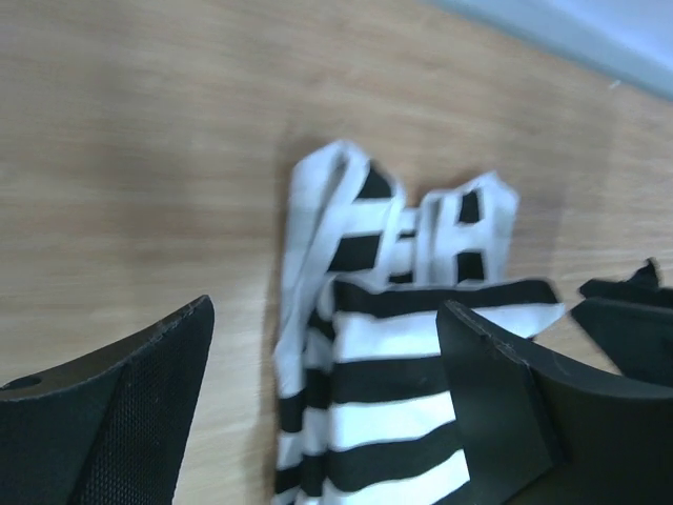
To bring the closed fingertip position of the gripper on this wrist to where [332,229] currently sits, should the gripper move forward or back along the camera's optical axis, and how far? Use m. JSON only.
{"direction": "forward", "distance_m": 0.039}

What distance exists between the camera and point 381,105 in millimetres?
206

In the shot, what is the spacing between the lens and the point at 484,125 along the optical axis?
0.246 metres

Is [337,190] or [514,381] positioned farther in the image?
[337,190]

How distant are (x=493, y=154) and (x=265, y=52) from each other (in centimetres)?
15.3

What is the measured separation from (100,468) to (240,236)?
4.58 inches

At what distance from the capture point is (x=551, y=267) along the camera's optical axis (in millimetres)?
308

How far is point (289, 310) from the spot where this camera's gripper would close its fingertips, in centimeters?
5.0

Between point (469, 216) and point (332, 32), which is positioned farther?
point (469, 216)

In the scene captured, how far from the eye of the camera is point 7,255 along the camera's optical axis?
0.454 feet

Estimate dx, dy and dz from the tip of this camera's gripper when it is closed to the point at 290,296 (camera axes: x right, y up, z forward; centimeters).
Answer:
(-1.9, -0.1, 4.5)

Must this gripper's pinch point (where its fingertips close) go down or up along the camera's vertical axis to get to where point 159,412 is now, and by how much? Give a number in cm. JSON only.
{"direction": "down", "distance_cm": 2.0}

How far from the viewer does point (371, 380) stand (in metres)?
0.175

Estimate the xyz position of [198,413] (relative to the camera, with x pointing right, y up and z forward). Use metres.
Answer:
(-0.062, -0.071, 0.183)

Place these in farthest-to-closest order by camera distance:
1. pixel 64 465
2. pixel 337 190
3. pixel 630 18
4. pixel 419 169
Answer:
pixel 630 18 > pixel 419 169 > pixel 337 190 > pixel 64 465

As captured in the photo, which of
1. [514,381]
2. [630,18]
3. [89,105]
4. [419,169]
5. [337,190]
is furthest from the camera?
[630,18]

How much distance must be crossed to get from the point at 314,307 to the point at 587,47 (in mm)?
266

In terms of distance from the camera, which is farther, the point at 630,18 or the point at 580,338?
the point at 580,338

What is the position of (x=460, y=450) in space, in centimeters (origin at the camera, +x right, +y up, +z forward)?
(6.2, -9.9, 20.7)

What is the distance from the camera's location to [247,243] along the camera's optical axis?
0.597 feet

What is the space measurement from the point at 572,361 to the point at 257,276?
132mm

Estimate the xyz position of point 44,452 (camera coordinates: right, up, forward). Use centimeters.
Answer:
(-4.3, -2.9, 5.9)

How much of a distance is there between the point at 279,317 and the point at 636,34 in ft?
1.060

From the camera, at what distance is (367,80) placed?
0.654 feet

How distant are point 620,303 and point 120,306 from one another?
0.707 feet

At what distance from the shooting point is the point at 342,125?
19.6 centimetres

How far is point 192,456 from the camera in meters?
0.185
